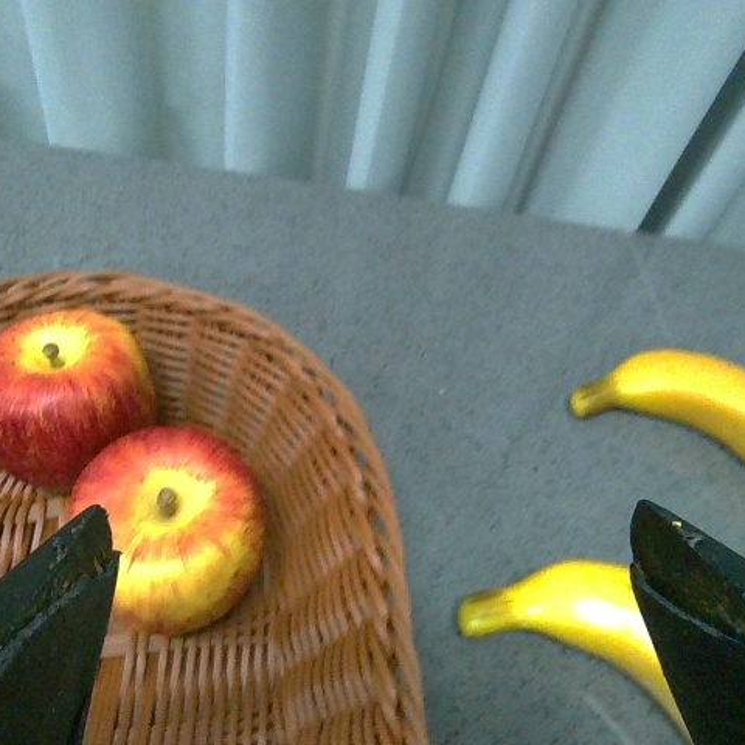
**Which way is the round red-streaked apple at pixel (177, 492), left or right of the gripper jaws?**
My answer: left.

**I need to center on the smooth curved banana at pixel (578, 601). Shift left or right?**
Right, that's it.

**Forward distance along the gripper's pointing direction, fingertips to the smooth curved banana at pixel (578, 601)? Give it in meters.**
Roughly 0.094 m ahead of the tips.

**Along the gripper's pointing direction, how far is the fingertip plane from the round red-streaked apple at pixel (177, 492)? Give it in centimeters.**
Approximately 8.6 cm.

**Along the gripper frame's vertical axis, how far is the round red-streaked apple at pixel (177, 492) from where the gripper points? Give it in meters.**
Shift 0.069 m down.

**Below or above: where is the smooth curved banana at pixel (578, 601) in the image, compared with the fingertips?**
In the image, the smooth curved banana at pixel (578, 601) is below the fingertips.

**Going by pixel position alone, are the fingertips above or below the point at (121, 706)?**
In the photo, the fingertips are above the point at (121, 706).

